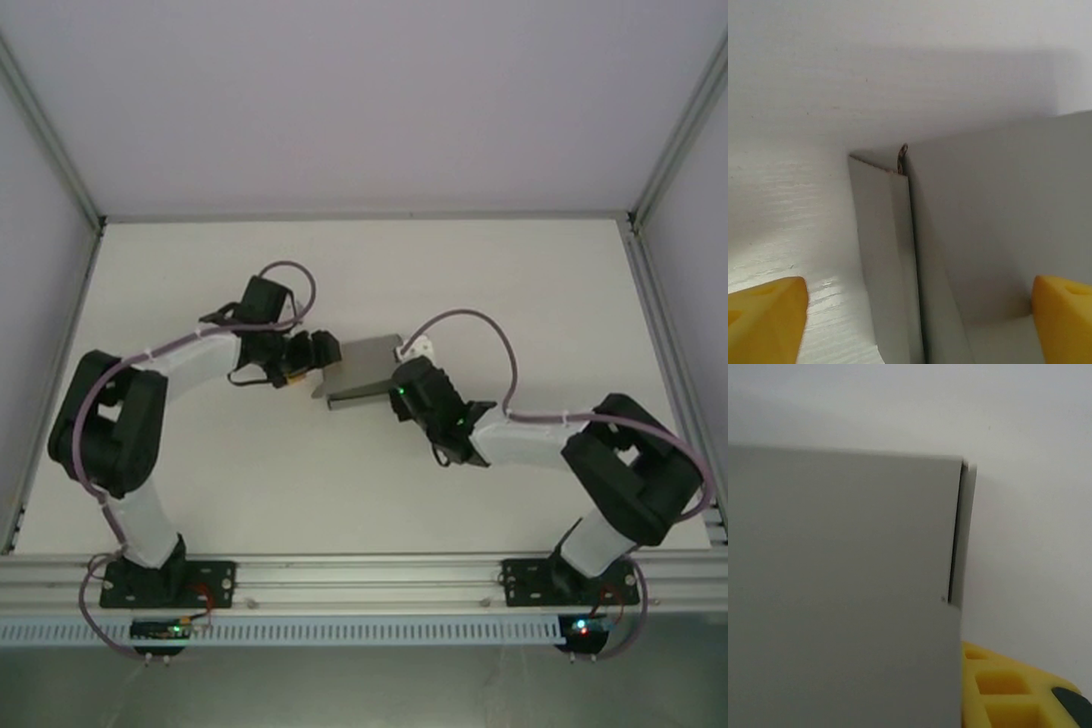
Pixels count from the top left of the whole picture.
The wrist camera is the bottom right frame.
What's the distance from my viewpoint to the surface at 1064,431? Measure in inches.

About 8.4 in

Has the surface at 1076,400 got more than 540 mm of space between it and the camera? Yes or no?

No

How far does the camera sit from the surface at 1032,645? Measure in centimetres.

About 14.5 cm

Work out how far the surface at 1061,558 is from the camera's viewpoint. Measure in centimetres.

About 16.7 cm

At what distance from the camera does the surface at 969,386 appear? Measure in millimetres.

About 242 mm

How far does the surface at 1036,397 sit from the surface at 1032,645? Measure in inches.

About 7.8 in

